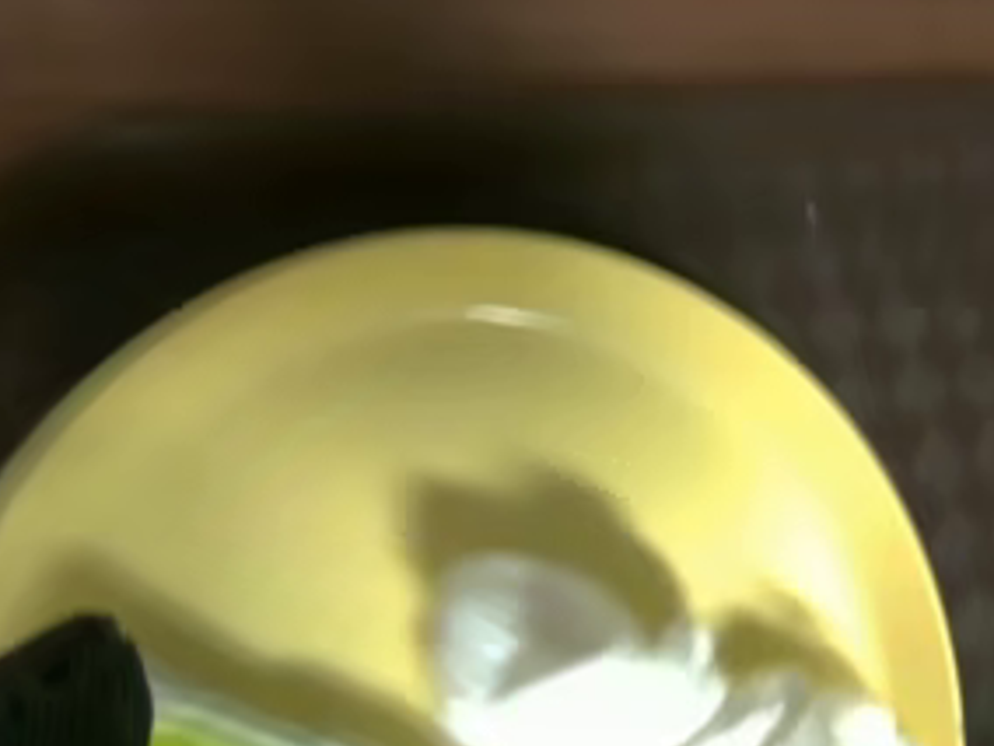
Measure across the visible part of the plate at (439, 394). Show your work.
True span ≈ 16.8 cm
Edges: (36, 436), (941, 605)
Span in pixels = √((941 - 36)² + (605 - 436)²) = 921 px
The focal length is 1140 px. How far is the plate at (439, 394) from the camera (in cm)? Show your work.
Depth = focal length × true span / span in pixels = 1140 × 16.8 / 921 = 20.8 cm
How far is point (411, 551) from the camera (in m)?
0.216
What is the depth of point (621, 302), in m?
0.226
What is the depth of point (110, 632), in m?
0.091
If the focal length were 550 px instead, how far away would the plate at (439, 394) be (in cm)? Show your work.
Depth = focal length × true span / span in pixels = 550 × 16.8 / 921 = 10.0 cm
